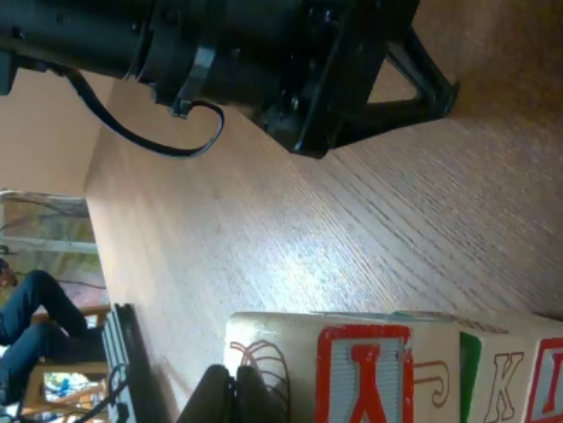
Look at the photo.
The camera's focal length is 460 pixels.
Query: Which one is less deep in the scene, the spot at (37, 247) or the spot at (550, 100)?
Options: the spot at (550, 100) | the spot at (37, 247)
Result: the spot at (550, 100)
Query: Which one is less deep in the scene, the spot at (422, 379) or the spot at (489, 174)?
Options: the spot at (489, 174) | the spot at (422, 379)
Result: the spot at (422, 379)
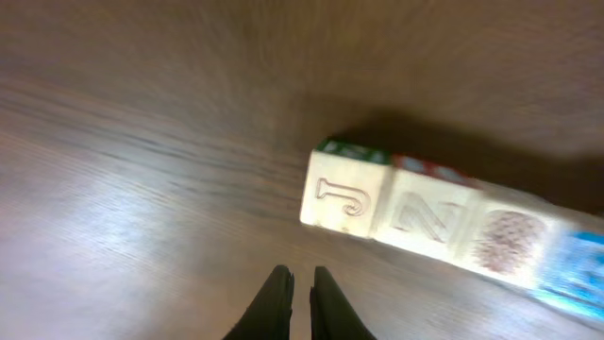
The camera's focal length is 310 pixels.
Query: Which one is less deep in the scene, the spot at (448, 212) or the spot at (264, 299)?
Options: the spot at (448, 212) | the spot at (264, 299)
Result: the spot at (264, 299)
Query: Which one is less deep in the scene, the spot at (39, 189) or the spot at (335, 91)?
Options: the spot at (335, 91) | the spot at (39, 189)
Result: the spot at (335, 91)
